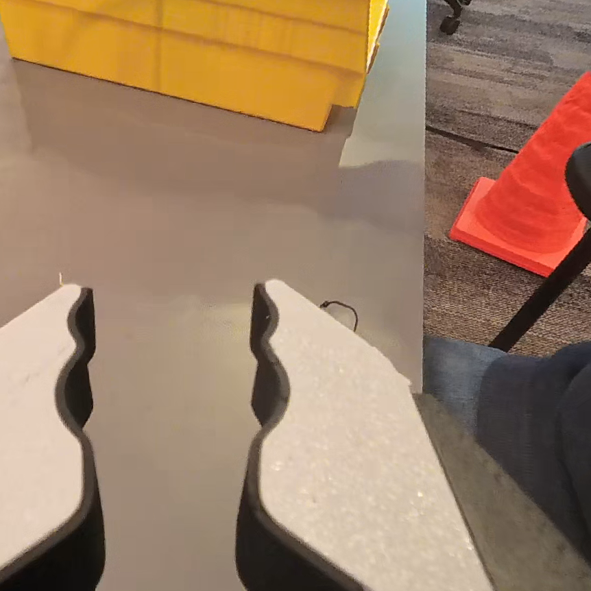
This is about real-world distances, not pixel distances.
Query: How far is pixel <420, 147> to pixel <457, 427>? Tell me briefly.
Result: I'd say 15.5 inches.
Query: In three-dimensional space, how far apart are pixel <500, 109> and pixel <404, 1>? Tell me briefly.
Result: I'd say 63.5 inches.
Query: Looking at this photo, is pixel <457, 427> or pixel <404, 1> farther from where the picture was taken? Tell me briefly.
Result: Farther: pixel <404, 1>
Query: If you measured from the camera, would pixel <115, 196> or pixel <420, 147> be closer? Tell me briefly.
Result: Pixel <115, 196> is nearer.
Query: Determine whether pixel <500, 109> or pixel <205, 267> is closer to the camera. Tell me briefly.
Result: Pixel <205, 267> sits closer.
